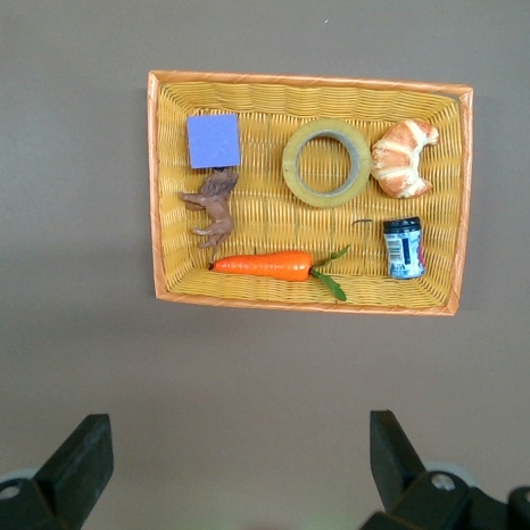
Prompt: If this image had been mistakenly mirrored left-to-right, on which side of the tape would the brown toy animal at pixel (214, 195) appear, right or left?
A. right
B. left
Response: A. right

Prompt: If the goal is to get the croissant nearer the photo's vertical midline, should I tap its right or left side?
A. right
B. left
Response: A. right

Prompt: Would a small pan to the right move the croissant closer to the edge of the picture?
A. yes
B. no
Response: B. no

